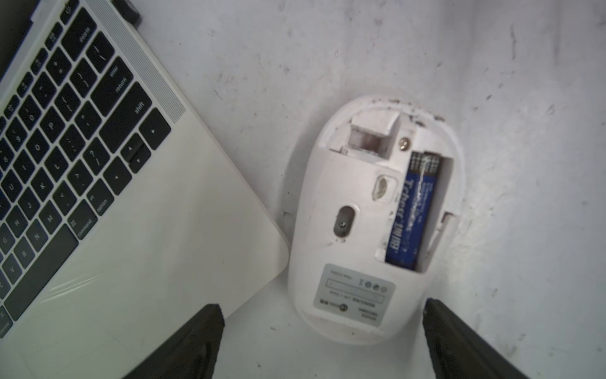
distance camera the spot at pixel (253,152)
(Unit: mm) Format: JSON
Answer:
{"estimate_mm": 107}
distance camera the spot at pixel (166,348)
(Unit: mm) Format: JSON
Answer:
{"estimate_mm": 66}
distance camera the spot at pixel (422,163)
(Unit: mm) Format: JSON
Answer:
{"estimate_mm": 73}
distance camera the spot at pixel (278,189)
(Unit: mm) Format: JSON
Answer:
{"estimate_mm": 106}
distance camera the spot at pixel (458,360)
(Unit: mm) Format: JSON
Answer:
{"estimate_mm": 71}
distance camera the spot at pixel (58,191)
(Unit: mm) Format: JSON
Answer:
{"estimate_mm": 133}
